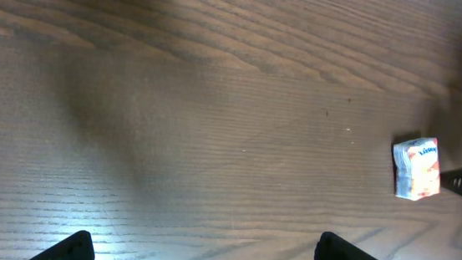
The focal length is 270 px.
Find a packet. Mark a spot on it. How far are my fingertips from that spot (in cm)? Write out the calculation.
Where the fingertips would meet: at (199, 246), depth ~ 9.5 cm
Packet: at (414, 151), depth ~ 33.7 cm
Ahead = object depth - fingertip depth = 33.7 - 9.5 = 24.2 cm
Right of the fingertips ~ 26.7 cm
Down from the fingertips ~ -3.2 cm
Distance = sqrt(ahead**2 + right**2 + down**2) = sqrt(24.2**2 + 26.7**2 + (-3.2)**2) = 36.2 cm
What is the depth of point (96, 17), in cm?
23.0
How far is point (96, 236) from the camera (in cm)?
23.9
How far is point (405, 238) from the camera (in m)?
0.37
